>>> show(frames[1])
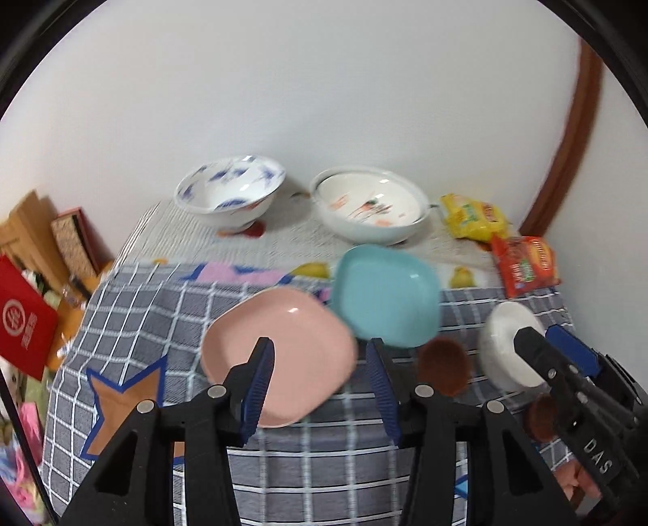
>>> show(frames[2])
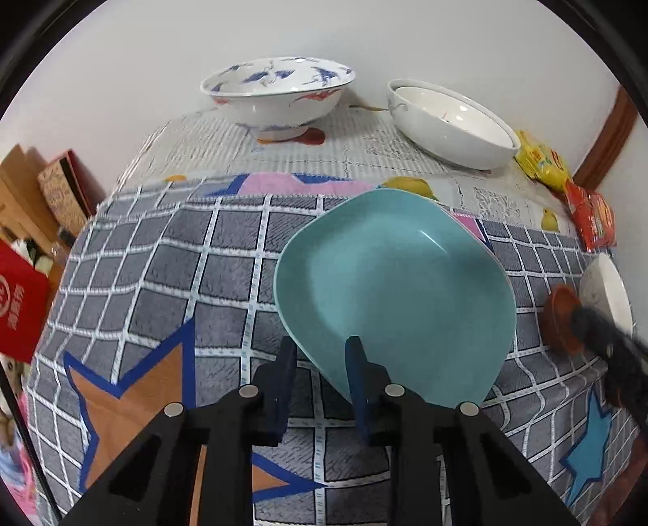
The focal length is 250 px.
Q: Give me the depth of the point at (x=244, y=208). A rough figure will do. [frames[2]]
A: In camera coordinates, the point at (x=244, y=208) has a depth of 190 millimetres.
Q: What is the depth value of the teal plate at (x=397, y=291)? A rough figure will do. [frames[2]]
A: Looking through the camera, the teal plate at (x=397, y=291) is about 150 millimetres away.
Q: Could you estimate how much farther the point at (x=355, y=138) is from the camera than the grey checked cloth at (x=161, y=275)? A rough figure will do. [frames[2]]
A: The point at (x=355, y=138) is more remote from the camera than the grey checked cloth at (x=161, y=275) by 120 millimetres.
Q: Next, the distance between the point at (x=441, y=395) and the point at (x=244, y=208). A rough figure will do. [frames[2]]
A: The distance separating the point at (x=441, y=395) and the point at (x=244, y=208) is roughly 195 millimetres.
